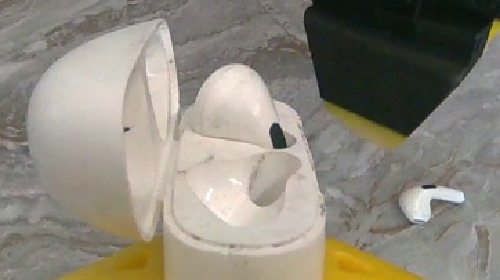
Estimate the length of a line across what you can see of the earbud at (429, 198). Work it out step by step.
True size ≈ 2.6 cm
Endpoints: (403, 213), (449, 187)
Size in pixels = sqrt((449 - 403)^2 + (213 - 187)^2) = 53 px
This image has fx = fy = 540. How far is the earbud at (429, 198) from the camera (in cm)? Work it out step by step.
Distance = focal length * true size / size in pixels = 540 * 2.6 / 53 = 26.5 cm
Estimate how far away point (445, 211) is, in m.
0.261
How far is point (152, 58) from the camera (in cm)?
8.4
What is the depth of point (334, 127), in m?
0.309
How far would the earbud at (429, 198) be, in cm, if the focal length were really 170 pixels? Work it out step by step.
Distance = focal length * true size / size in pixels = 170 * 2.6 / 53 = 8.3 cm
